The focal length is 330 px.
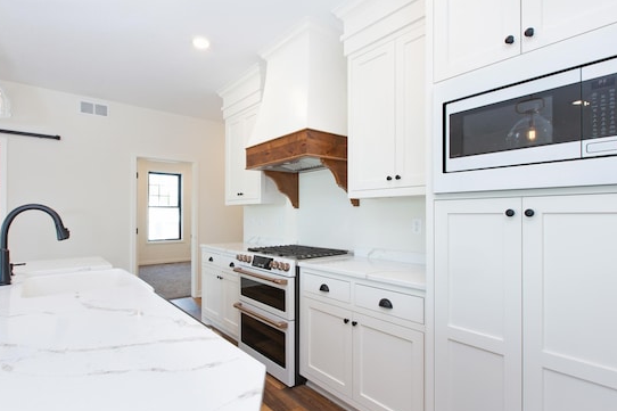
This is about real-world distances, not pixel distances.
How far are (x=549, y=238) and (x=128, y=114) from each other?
14.9 feet

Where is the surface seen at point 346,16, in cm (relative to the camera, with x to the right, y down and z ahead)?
(26, -129, 233)

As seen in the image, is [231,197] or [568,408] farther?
[231,197]

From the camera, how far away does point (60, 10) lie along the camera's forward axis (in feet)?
7.41

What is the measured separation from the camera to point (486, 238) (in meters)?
1.45

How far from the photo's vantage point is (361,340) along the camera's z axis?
1.97 metres

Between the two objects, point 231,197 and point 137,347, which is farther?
point 231,197

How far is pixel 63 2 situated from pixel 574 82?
9.50ft

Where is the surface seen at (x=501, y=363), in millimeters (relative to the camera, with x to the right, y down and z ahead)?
(784, 647, 1386)

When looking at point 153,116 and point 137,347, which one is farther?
point 153,116

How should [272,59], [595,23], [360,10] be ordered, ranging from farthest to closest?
[272,59] → [360,10] → [595,23]

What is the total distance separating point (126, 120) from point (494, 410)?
4.62 meters

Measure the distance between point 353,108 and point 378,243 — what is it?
1007 millimetres

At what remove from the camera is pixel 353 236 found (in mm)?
2790

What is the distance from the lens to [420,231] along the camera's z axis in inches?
90.8

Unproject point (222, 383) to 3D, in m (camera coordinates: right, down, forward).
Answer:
(-0.16, 0.33, 0.60)

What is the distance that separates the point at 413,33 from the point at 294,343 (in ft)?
7.06

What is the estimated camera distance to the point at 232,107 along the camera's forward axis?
366 cm

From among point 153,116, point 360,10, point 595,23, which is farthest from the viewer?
point 153,116

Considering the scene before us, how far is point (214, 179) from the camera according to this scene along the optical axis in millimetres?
5008

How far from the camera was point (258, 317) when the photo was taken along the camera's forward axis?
258 centimetres

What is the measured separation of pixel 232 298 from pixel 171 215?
5679 millimetres

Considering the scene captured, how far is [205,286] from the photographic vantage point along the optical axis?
3.67 m
